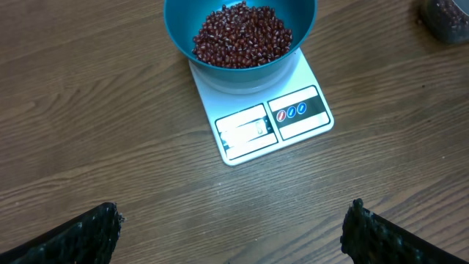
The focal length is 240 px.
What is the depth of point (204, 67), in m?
0.25
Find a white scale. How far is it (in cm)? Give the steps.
Location: (262, 119)
Opposite edges: (207, 115), (314, 77)
Size in pixels = sqrt((314 - 207)^2 + (115 - 77)^2) = 114 px
True size: about 15.1 cm
Depth = focal length * true size / size in pixels = 240 * 15.1 / 114 = 31.8 cm
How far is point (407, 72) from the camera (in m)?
0.34
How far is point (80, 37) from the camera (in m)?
0.39
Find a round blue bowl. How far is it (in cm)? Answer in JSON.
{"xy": [186, 12], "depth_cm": 29.6}
